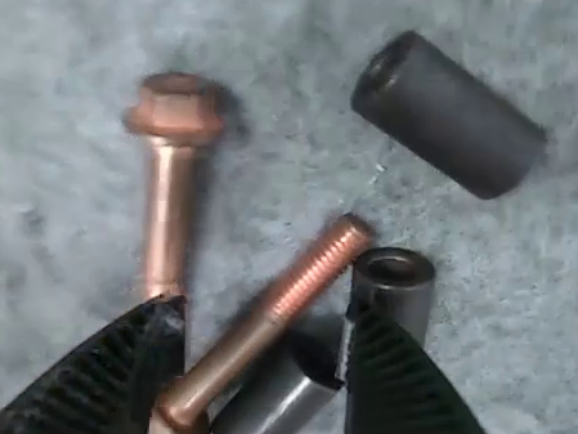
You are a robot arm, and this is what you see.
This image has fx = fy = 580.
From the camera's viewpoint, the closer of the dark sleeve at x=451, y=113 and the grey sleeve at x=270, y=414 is the dark sleeve.
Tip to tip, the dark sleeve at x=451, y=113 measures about 1.5 in.
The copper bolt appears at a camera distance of 5.5 in.
